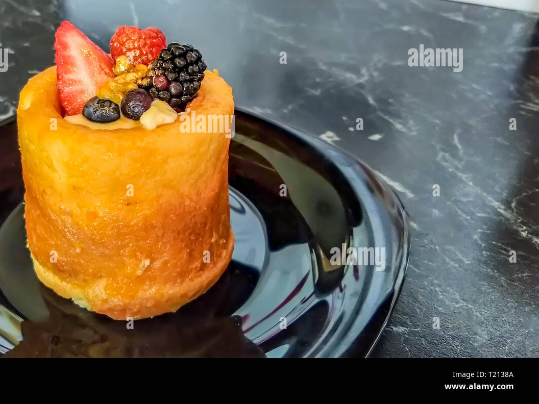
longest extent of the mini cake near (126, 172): 98 millimeters.
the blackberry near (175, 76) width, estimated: 18 millimeters.
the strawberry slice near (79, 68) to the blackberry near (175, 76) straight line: 33 millimeters.
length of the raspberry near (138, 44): 19 millimeters.
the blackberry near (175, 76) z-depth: 299 millimeters.
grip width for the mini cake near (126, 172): 68 millimeters.
